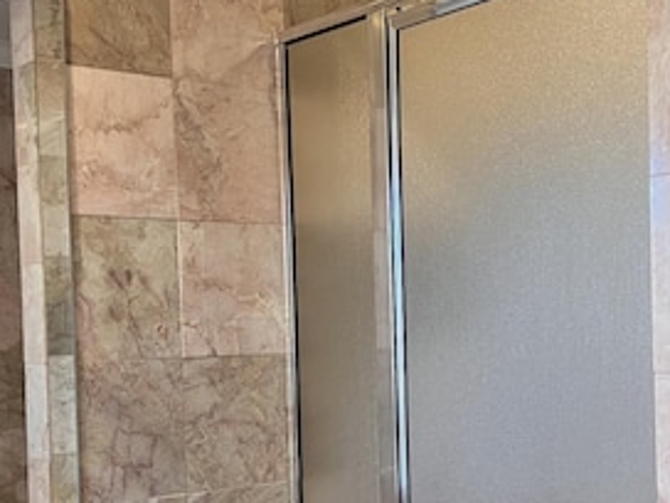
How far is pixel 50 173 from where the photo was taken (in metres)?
2.34

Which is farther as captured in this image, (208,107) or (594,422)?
(208,107)

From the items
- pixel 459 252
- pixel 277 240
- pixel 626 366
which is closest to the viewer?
pixel 626 366

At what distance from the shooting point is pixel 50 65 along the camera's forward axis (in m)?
2.36

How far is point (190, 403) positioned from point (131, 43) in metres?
0.77

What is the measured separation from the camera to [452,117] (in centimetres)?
228

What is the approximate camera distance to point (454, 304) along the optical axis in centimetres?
225

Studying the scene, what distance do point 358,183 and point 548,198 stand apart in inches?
22.1

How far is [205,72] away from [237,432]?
80 cm

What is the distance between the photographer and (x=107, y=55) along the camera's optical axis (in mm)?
2435

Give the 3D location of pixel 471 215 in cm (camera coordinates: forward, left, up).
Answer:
(222, -26, 7)

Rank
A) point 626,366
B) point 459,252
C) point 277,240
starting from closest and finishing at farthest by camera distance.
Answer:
1. point 626,366
2. point 459,252
3. point 277,240

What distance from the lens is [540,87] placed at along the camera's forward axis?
81.9 inches

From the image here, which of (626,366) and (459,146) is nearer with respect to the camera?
(626,366)

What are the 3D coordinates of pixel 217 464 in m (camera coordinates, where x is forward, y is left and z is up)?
(2.53, 0.26, -0.47)

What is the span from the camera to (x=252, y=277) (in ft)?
8.61

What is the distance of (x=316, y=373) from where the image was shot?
2.61 m

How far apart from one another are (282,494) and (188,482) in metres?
0.25

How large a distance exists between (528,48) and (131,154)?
863mm

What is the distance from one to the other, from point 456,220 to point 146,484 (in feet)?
2.83

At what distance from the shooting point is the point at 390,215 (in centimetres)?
241

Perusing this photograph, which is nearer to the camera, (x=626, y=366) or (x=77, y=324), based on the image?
(x=626, y=366)

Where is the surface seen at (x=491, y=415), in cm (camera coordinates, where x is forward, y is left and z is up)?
(216, -30, -31)
